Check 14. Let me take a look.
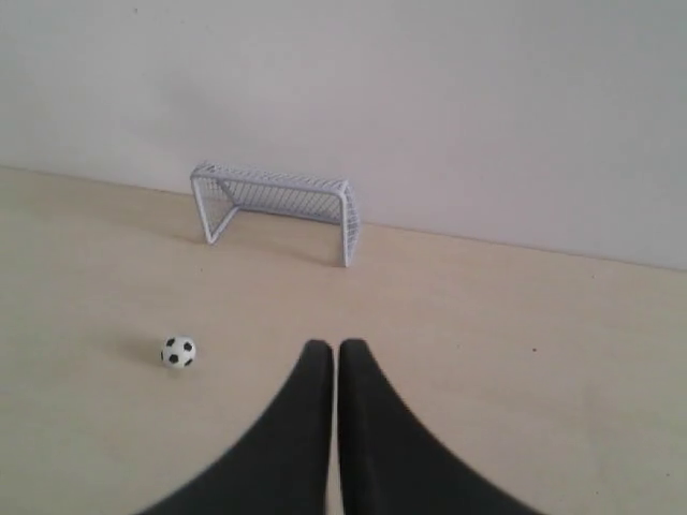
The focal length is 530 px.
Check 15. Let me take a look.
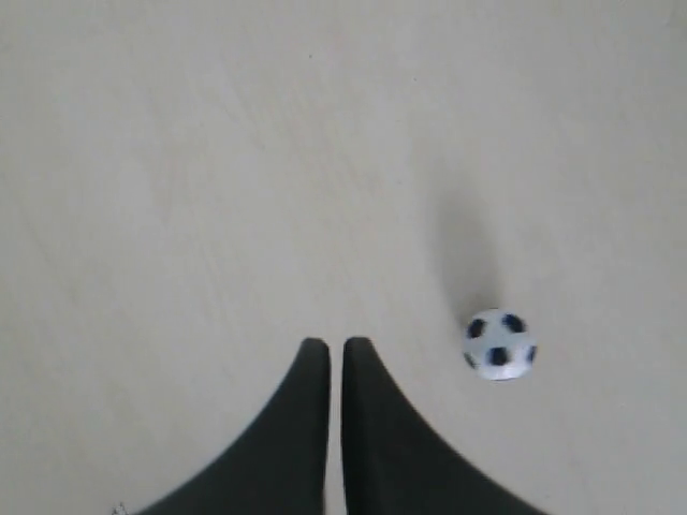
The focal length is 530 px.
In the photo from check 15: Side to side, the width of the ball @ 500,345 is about 37 mm.
